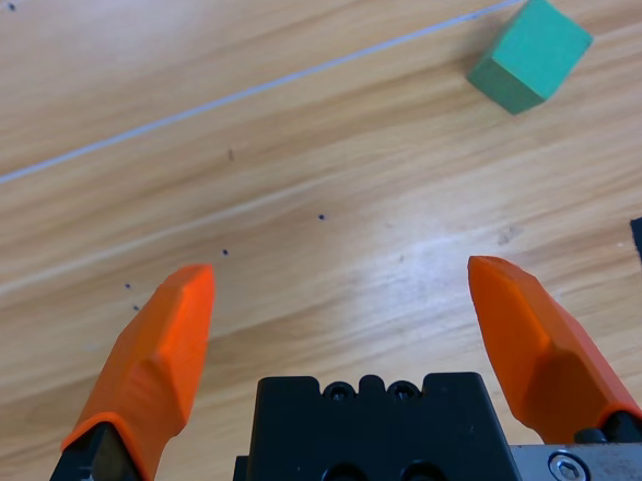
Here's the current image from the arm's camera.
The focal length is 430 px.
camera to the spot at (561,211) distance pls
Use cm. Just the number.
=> 27.8
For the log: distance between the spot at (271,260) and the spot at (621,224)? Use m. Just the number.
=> 0.228
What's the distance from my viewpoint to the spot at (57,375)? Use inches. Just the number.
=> 11.4
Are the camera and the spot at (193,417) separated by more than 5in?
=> yes
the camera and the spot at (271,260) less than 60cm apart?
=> yes
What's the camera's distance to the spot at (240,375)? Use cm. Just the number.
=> 28.8
